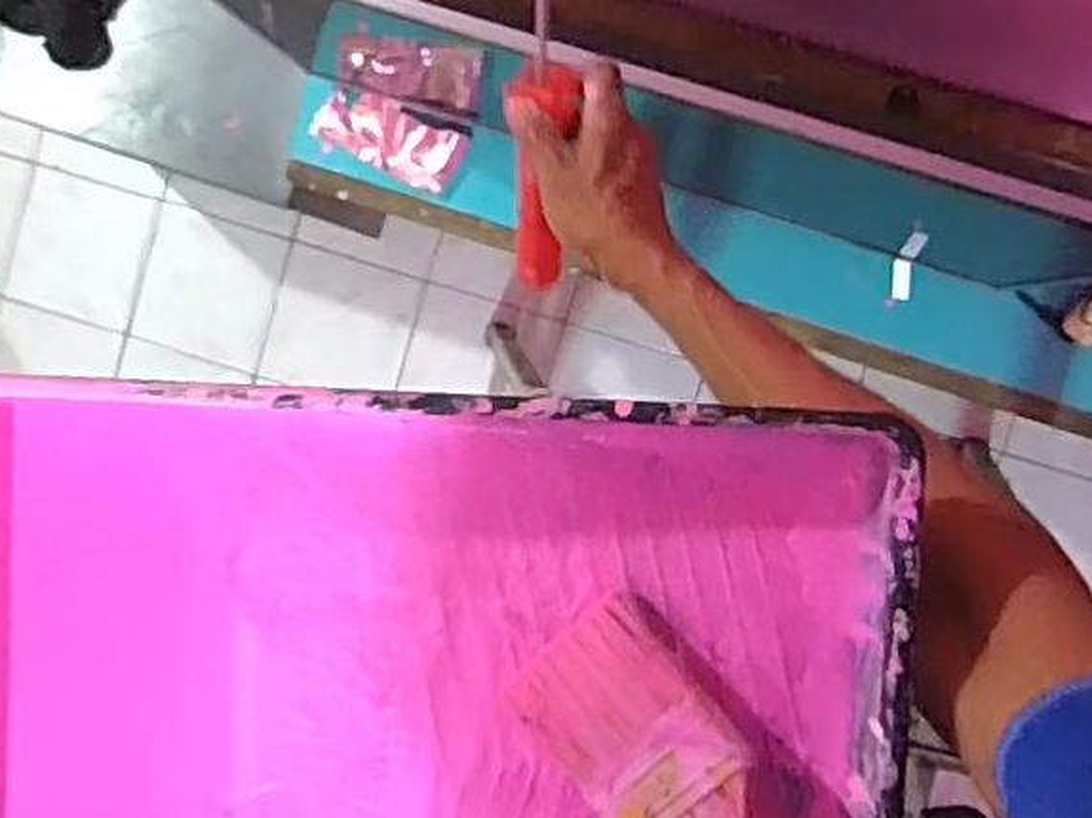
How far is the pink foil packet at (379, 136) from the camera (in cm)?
153.3
